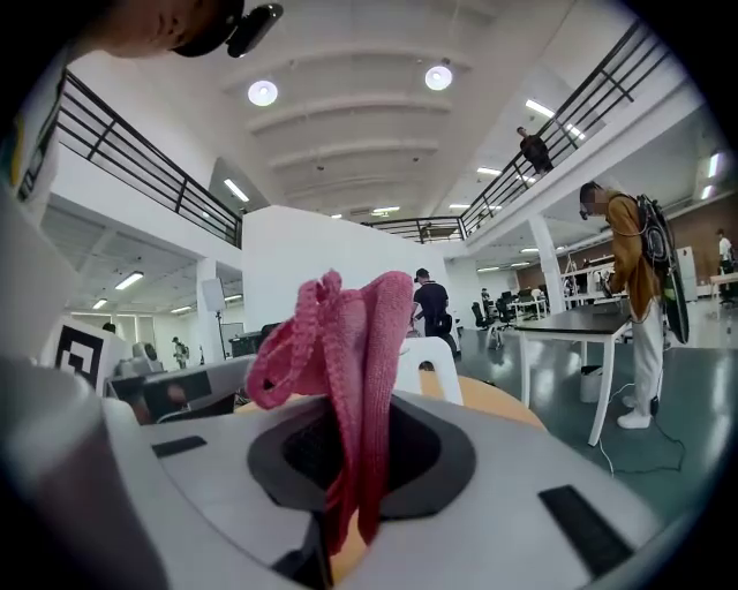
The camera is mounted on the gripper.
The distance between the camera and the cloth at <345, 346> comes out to 0.3 ft.
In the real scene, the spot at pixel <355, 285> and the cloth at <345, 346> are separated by 9.1 ft, point to point.
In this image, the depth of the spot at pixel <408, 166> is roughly 14.5 ft.
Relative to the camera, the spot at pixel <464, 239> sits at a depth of 14.4 ft.
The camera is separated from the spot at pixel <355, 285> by 9.3 ft.
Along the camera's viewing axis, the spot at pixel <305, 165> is 12.9 ft out.
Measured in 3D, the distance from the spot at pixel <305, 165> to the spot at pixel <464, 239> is 16.0 ft.
